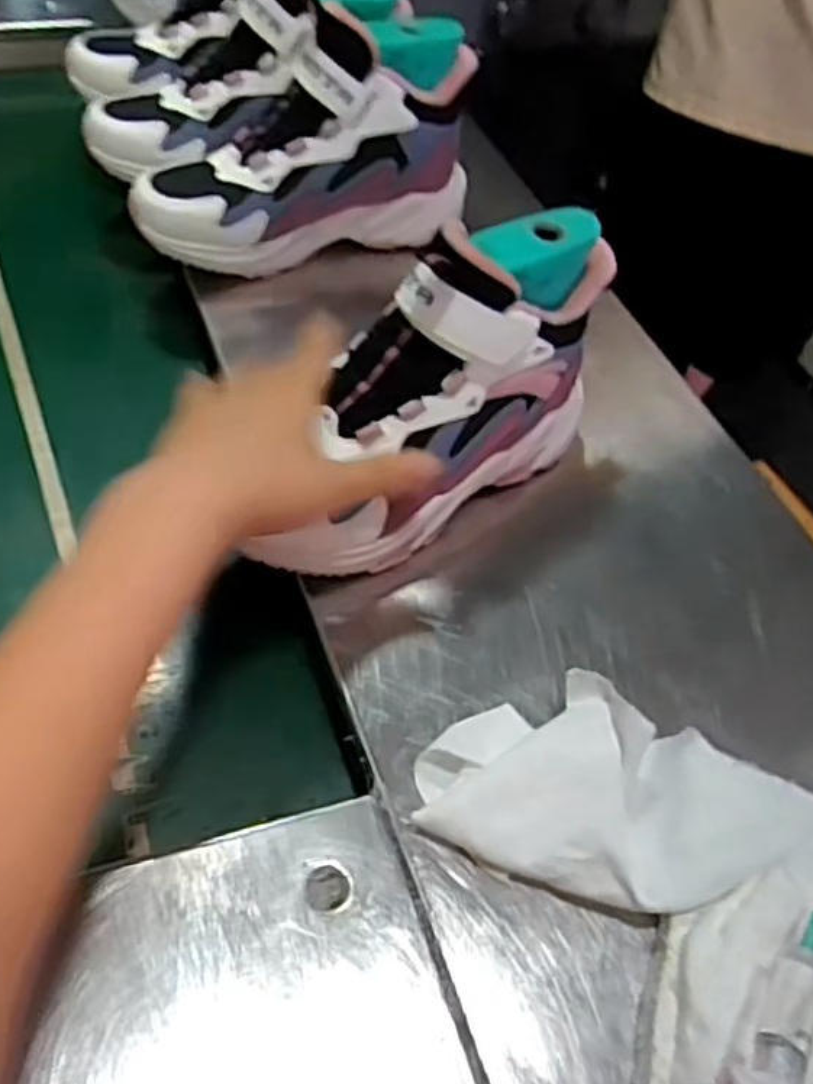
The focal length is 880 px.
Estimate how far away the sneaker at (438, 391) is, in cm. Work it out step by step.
Opposite edges: (554, 209), (366, 574)
True span parallel to the image plane ≈ 20.7 cm
Span in pixels = √((554 − 366)² + (574 − 209)²) = 411 px
Depth = focal length × true span ÷ span in pixels = 880 × 20.7 ÷ 411 = 44.3 cm
